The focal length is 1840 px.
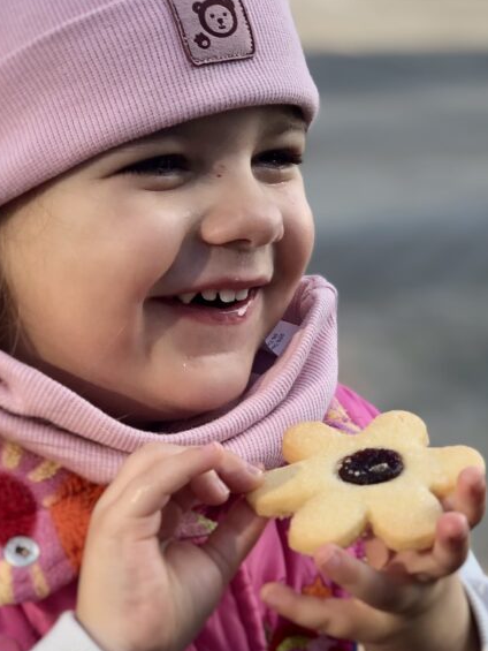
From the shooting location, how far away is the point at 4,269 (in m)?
1.55

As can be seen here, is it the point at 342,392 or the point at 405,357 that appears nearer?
the point at 342,392

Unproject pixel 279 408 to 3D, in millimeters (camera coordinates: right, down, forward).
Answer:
(29, 69, 1534)

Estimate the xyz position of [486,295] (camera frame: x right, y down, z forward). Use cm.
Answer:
(97, -12, 748)

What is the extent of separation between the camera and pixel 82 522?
149 cm

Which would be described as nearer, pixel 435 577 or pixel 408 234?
pixel 435 577

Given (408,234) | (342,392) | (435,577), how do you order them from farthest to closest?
(408,234)
(342,392)
(435,577)

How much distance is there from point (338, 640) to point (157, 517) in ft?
0.91

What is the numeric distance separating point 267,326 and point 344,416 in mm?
140

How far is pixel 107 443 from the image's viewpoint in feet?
4.85

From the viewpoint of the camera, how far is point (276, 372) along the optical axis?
1.55 meters

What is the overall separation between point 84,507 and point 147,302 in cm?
18

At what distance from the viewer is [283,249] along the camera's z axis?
1546mm

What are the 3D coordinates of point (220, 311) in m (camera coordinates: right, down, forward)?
(-0.02, -0.01, 1.51)

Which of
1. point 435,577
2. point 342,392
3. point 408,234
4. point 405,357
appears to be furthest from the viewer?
point 408,234

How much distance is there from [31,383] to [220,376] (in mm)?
154

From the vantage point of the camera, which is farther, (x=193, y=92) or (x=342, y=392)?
(x=342, y=392)

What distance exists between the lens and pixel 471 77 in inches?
553

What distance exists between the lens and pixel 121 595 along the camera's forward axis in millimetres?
1388

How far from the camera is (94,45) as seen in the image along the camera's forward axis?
4.90 feet

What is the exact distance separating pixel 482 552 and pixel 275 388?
3.29m

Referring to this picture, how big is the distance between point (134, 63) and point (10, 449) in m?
0.33

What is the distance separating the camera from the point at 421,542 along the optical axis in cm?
134
